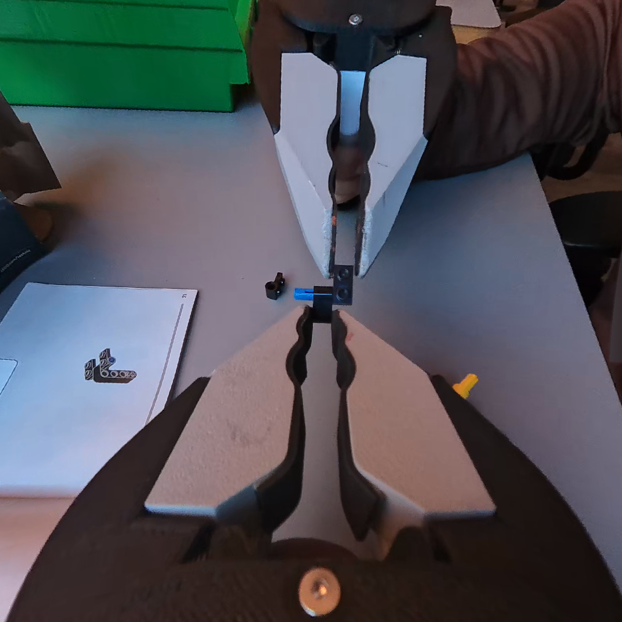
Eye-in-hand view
Distance from camera: which is greater, the grey table at (175, 196) or the open instruction booklet at (52, 383)?
grey table

100 millimeters: is the surface at (354, 425) farther than that from the camera? Return a boolean.
False

Quick sanity check: the green bin at (93, 13) more than 600 millimeters out from the camera? Return a boolean.
False

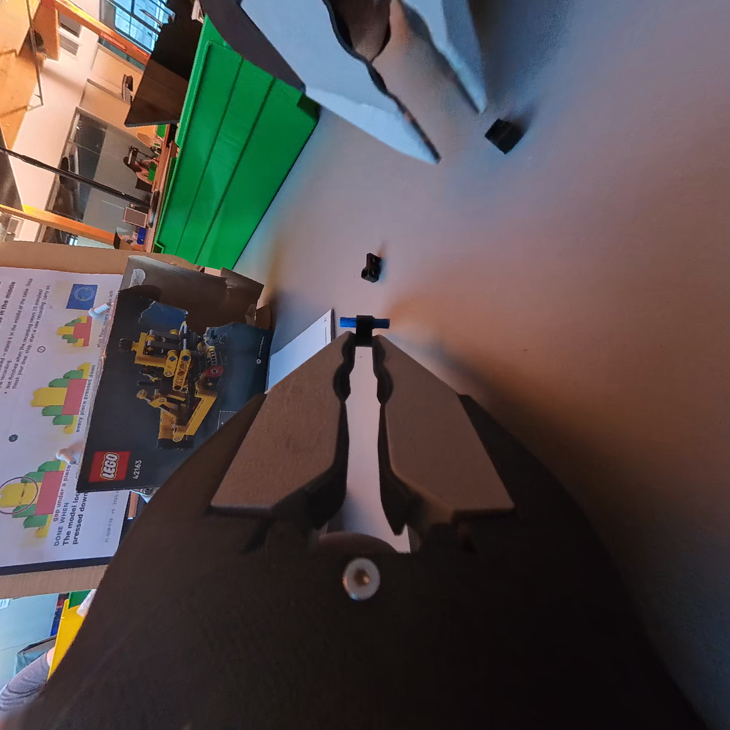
Distance from camera: which is greater, the green bin at (229, 158) or the grey table at (553, 276)?
green bin

500 millimeters: is the printed sheet at (39, 414) farther than that from the camera? Return a boolean.
False

Quick sanity check: the surface at (381, 143) more than 400 millimeters out from the camera? Return a boolean.
False

